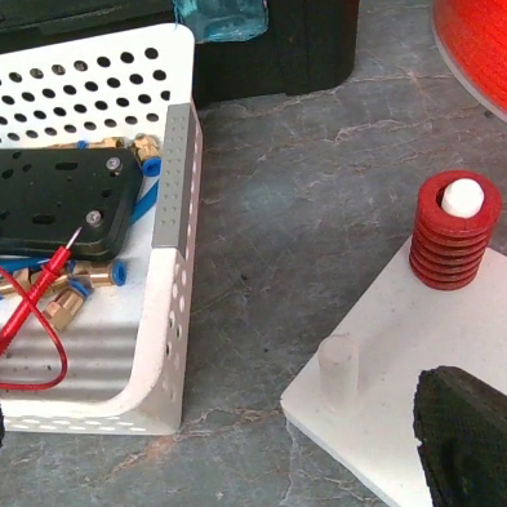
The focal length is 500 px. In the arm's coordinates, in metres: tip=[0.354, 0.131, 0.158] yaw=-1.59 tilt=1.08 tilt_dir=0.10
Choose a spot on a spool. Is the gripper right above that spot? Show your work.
Spool: at (448, 243)
Going straight down, the gripper lands at: (274, 495)
Offset right in the picture ~ 0.081 m
Offset up in the picture ~ 0.080 m
Picture right, in the arm's axes = (cos(yaw), sin(yaw)) = (cos(-1.59), sin(-1.59)) = (-0.019, -1.000)
Picture up, in the arm's axes = (-sin(yaw), cos(yaw)) = (1.000, -0.019)
Move = offset right * picture right + offset up * picture up = 0.081 * (-0.019, -1.000) + 0.080 * (1.000, -0.019) = (0.078, -0.083) m
New position = tip + move = (0.354, 0.131) + (0.078, -0.083) = (0.432, 0.048) m
Distance to move = sqrt(0.078**2 + (-0.083)**2) = 0.114 m
Lined up (within 0.02 m)? 0.114 >= 0.02, so no
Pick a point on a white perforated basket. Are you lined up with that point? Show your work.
White perforated basket: at (116, 84)
Going straight down, the gripper lands at: (274, 495)
Offset right in the picture ~ -0.070 m
Offset up in the picture ~ 0.220 m
Picture right, in the arm's axes = (cos(yaw), sin(yaw)) = (cos(-1.59), sin(-1.59)) = (-0.019, -1.000)
Picture up, in the arm's axes = (-sin(yaw), cos(yaw)) = (1.000, -0.019)
Move = offset right * picture right + offset up * picture up = -0.070 * (-0.019, -1.000) + 0.220 * (1.000, -0.019) = (0.221, 0.066) m
New position = tip + move = (0.354, 0.131) + (0.221, 0.066) = (0.575, 0.197) m
Distance to move = sqrt(0.221**2 + 0.066**2) = 0.231 m
Lined up (within 0.02 m)? 0.231 >= 0.02, so no
